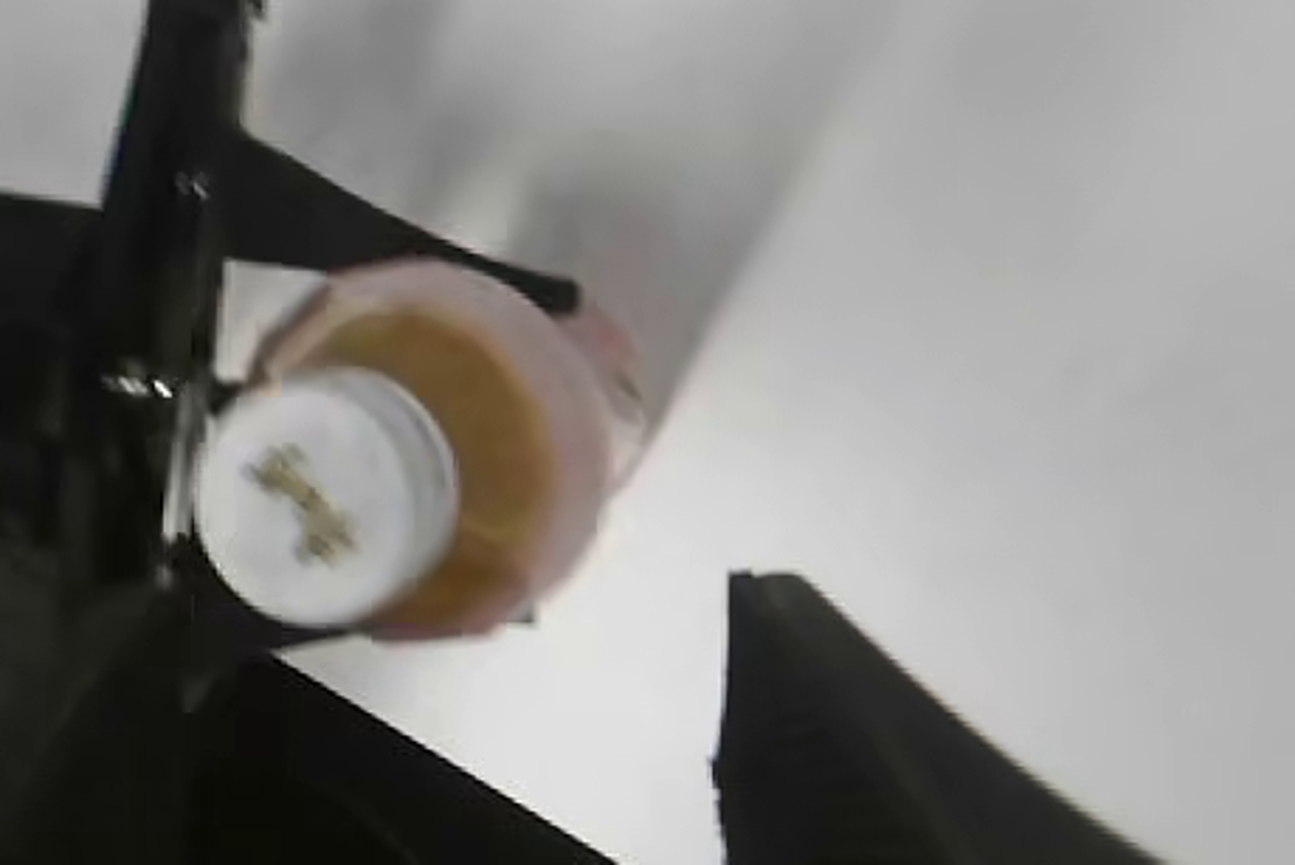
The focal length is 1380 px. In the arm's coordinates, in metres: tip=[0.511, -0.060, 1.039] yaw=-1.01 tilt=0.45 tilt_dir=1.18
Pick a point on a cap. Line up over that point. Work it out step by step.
Cap: at (325, 488)
Where the gripper would land: (620, 506)
Error right in the picture: about -0.026 m
Error up in the picture: about 0.012 m
Picture right, in the arm's axes = (cos(yaw), sin(yaw)) = (cos(-1.01), sin(-1.01)) = (0.532, -0.847)
Picture up, in the arm's axes = (-sin(yaw), cos(yaw)) = (0.847, 0.532)
Move = error right * picture right + error up * picture up = -0.026 * (0.532, -0.847) + 0.012 * (0.847, 0.532) = (-0.004, 0.028) m
Goal = tip + move = (0.511, -0.060) + (-0.004, 0.028) = (0.507, -0.032) m
Length of the move = sqrt((-0.004)^2 + 0.028^2) = 0.028 m
Lined up to begin with (within 0.02 m)? 0.028 >= 0.02, so no
